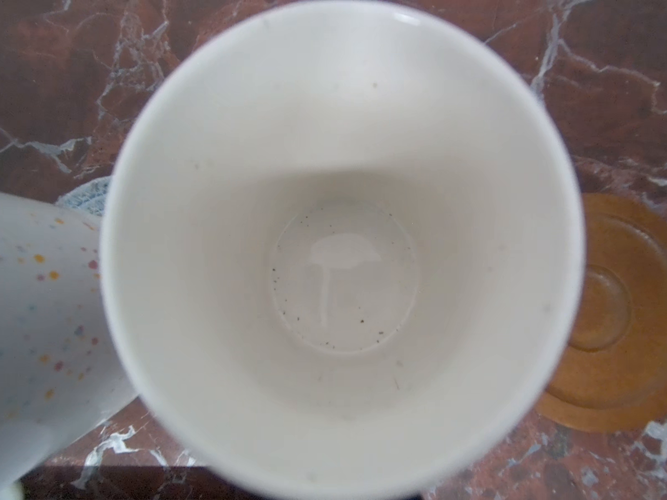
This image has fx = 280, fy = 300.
Which one is more in the foreground, the surface at x=11, y=153 or the surface at x=596, y=288? -> the surface at x=596, y=288
depth of the surface at x=164, y=22
Use millimetres. -> around 169 millimetres
Roughly how far is the surface at x=619, y=125 from the surface at x=21, y=36 in the actual scene in millimetres? -> around 347 millimetres
Has the surface at x=109, y=457 got more than 110 millimetres of space between it and the camera? Return a boolean. -> true
How long would a straight line from the surface at x=11, y=153 to the surface at x=164, y=22 be in millimetres? -> around 114 millimetres
